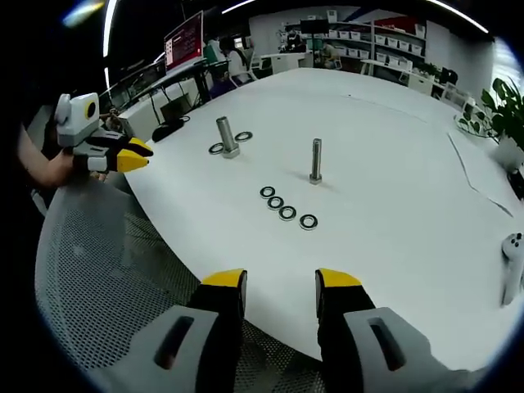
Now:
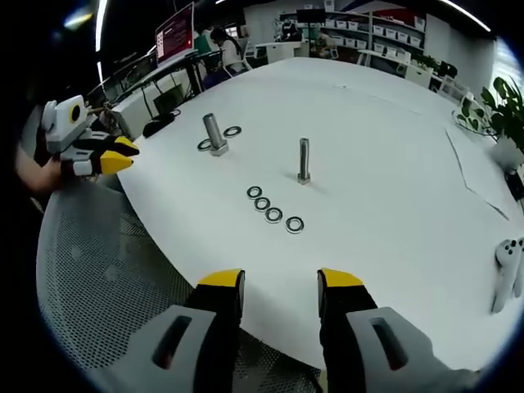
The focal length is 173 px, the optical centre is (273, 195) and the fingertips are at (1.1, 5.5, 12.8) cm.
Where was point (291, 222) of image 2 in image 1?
[305, 220]
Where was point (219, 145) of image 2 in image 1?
[231, 148]
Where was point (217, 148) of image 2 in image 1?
[229, 151]
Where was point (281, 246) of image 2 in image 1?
[292, 243]
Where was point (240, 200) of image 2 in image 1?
[251, 200]
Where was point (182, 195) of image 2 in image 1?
[193, 195]
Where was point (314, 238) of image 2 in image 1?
[327, 235]
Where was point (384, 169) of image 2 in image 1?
[391, 171]
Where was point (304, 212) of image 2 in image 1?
[317, 210]
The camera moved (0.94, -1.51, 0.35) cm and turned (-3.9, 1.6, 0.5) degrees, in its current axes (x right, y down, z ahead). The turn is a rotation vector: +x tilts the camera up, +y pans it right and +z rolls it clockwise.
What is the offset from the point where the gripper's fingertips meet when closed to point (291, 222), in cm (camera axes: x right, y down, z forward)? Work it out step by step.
In image 1: (305, 220)
Lens distortion: small
Corrected for the turn = (305, 220) rotated by (3.9, -1.6, -0.5) degrees = (300, 208)
Disparity in y = 208 − 222 = -14 px
Pixels from centre = 208 − 195 = 13 px
Depth = (focal length × move down − pixels from centre × move ahead) / disparity = (173 × (-1.51) − 13 × 0.35) / (-14) = (-261.23 − 4.55) / (-14) = -265.78 / (-14) = 19.0 cm
Right of the camera = (x − centre x) × depth / focal length = (291 − 273) × 19.0 / 173 = 2.0 cm
Down from the camera = (y − centre y) × depth / focal length = (222 − 195) × 19.0 / 173 = 3.0 cm
Offset = (right, down, depth) − fingertips = (2.0, 3.0, 19.0) − (1.1, 5.5, 12.8) = (0.9, -2.5, 6.2) cm
If I closed now, would that point be between the fingertips? no
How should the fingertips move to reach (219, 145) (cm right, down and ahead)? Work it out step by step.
In image 1: (231, 148)
Lens distortion: too large to triangulate
Depth ≈ 26.3 cm
Right of the camera ≈ -8.9 cm
Down from the camera ≈ -8.2 cm
Offset = (right, down, depth) − fingertips = (-8.9, -8.2, 26.3) − (1.1, 5.5, 12.8) = (-10.0, -13.7, 13.5) cm
If I closed now, would that point be between the fingertips? no
